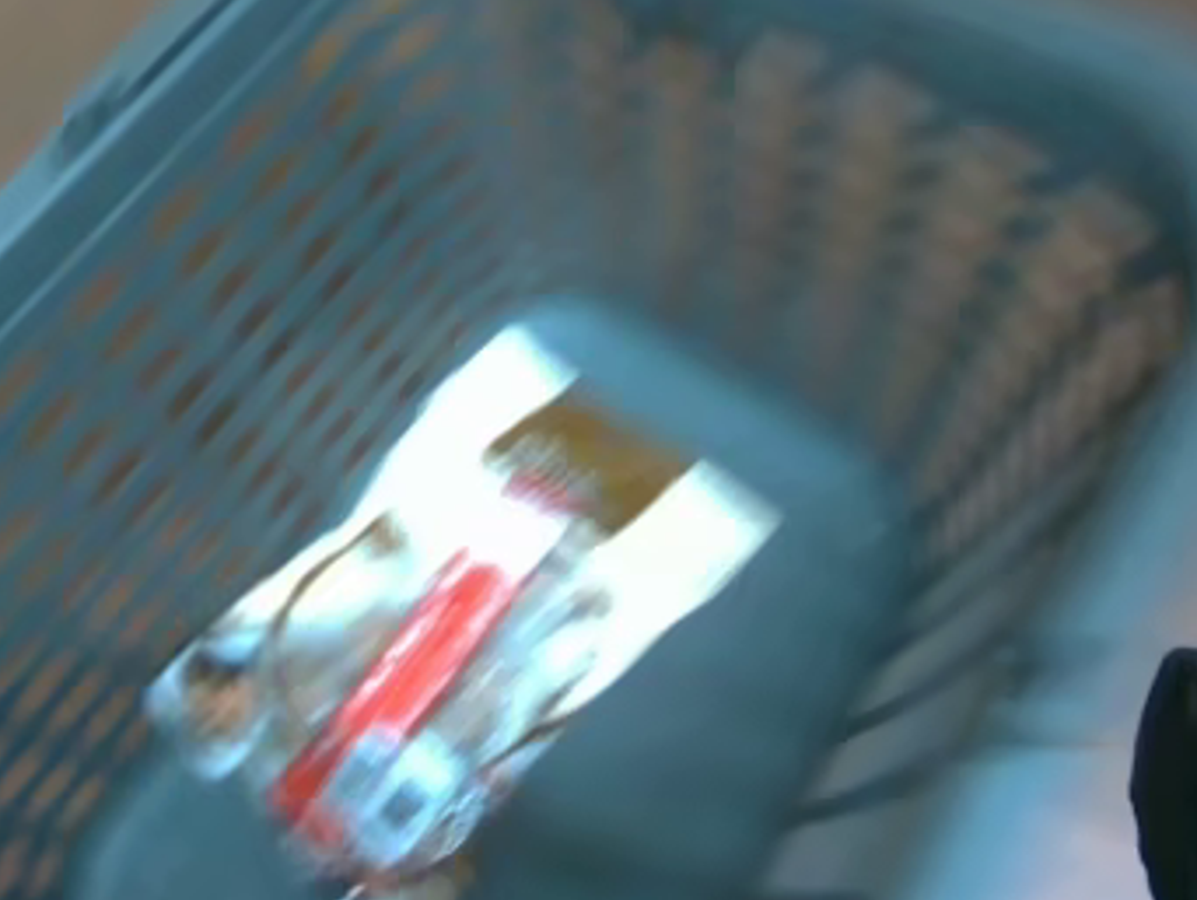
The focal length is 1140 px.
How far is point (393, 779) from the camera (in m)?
0.435
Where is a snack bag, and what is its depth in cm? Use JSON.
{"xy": [376, 691], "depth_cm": 45.1}
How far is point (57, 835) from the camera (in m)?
0.443
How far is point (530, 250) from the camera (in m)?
0.517
